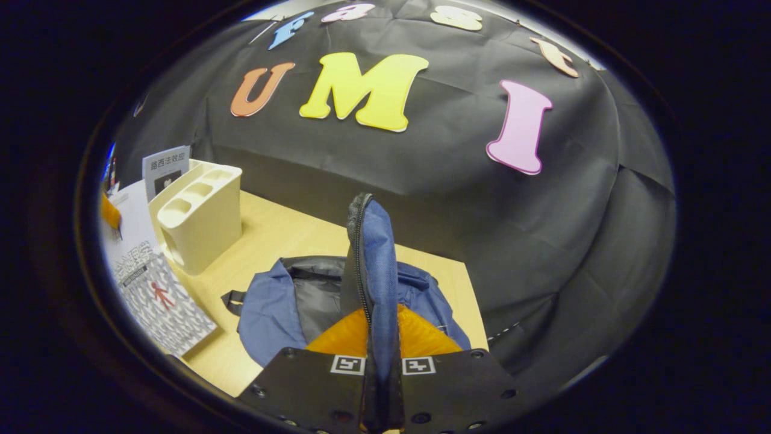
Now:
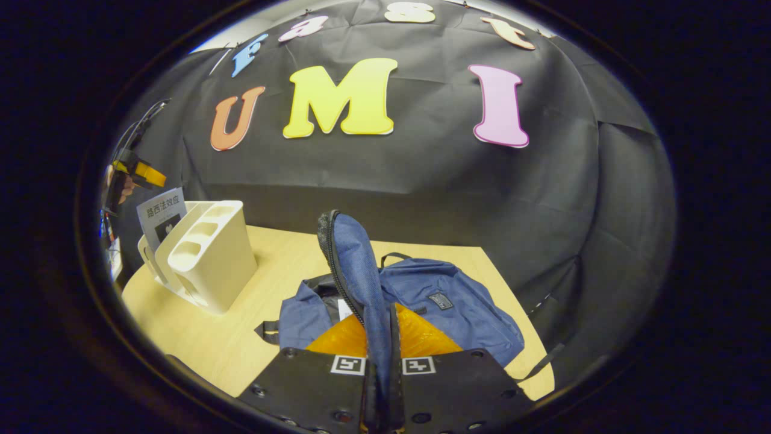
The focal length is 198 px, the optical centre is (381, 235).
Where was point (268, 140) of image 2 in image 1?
[284, 115]
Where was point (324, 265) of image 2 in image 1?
[304, 247]
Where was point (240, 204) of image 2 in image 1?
[239, 171]
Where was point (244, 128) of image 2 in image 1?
[264, 99]
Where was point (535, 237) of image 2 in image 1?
[520, 266]
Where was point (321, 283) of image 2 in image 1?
[297, 264]
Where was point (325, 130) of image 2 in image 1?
[340, 116]
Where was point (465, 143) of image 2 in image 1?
[475, 157]
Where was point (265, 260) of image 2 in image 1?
[251, 230]
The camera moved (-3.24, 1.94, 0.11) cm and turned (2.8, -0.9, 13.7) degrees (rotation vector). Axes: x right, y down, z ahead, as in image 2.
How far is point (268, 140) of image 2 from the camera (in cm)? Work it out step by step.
Same point in image 1: (284, 115)
Lens distortion: too large to triangulate
Depth by eye ≈ 51.5 cm
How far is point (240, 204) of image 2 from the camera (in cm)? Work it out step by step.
Same point in image 1: (239, 171)
Lens distortion: too large to triangulate
Depth by eye ≈ 35.4 cm
